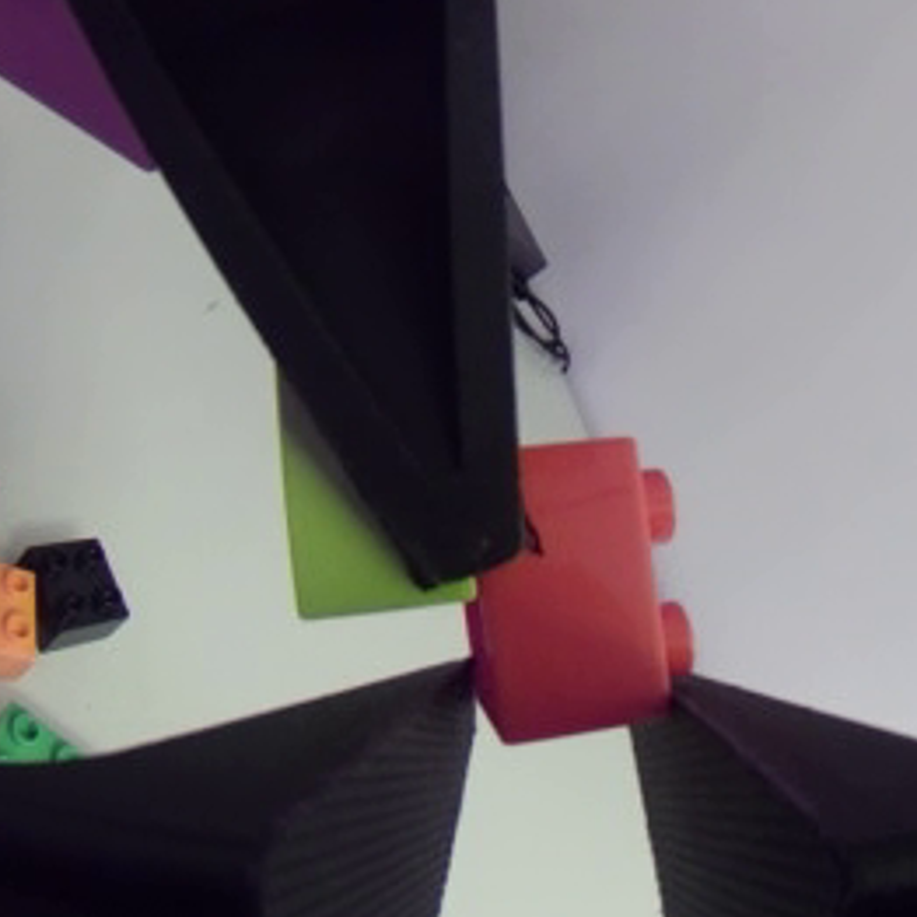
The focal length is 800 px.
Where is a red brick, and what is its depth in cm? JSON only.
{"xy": [582, 596], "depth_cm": 9.3}
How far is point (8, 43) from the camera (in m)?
0.345
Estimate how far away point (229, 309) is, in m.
0.427
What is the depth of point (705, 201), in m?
0.899
